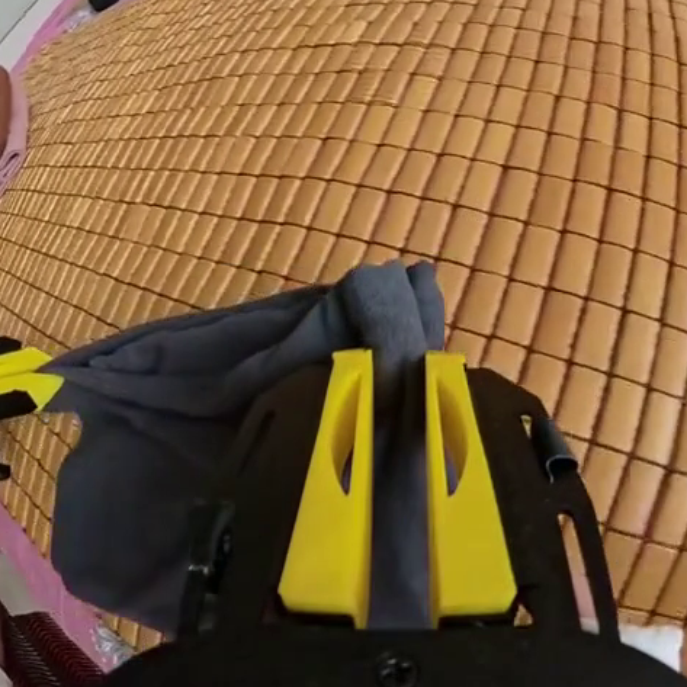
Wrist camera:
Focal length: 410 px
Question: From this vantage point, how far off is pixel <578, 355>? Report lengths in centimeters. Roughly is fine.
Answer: 20 cm

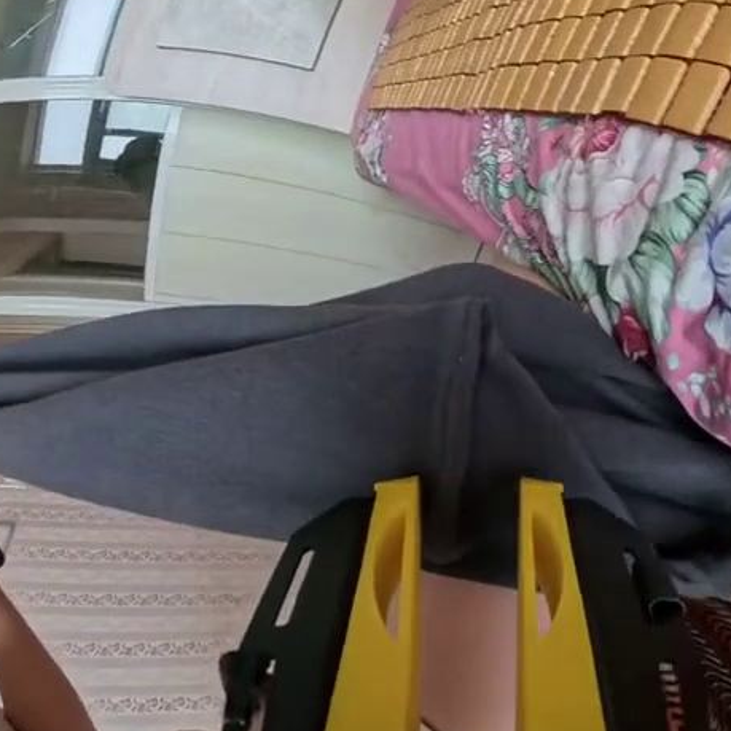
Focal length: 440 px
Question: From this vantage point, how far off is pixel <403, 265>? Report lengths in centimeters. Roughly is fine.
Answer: 123 cm

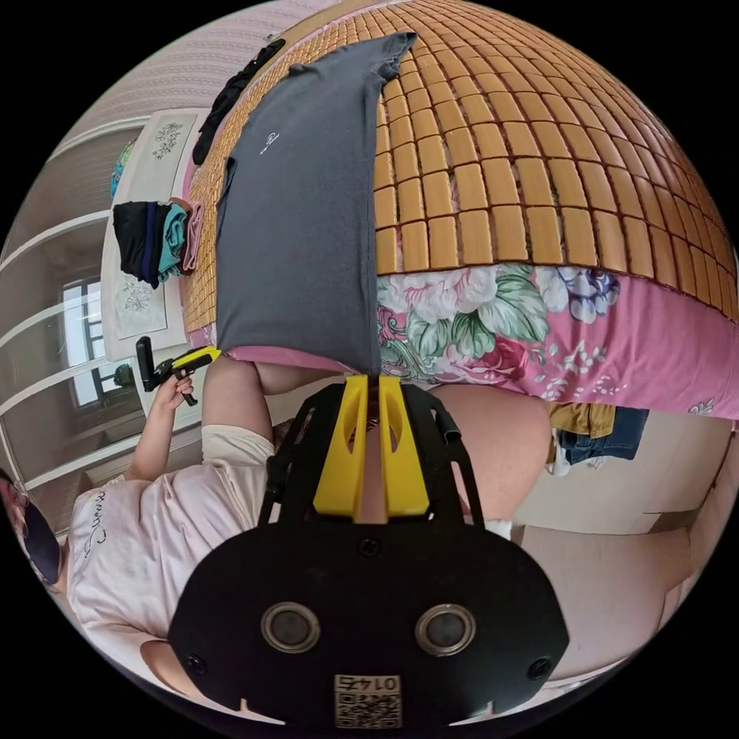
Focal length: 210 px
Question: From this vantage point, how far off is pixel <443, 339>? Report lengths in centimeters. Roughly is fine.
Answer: 16 cm

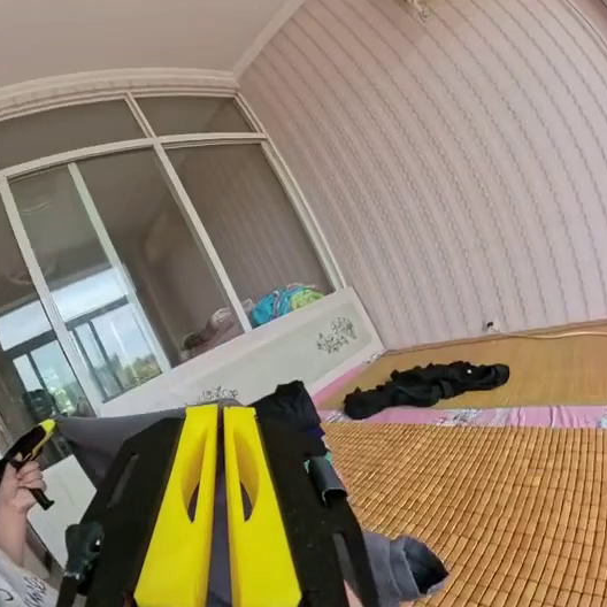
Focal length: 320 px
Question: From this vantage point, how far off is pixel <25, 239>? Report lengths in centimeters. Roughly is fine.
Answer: 114 cm

